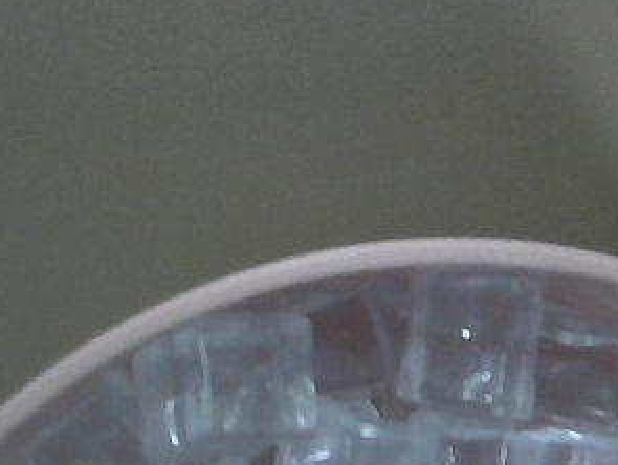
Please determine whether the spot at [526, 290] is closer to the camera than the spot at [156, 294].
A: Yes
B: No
A

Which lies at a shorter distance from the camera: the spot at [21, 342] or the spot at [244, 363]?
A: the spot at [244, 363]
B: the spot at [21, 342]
A

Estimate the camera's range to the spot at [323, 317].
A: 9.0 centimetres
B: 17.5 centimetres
B

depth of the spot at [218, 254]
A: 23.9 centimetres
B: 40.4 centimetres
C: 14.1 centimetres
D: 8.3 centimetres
A

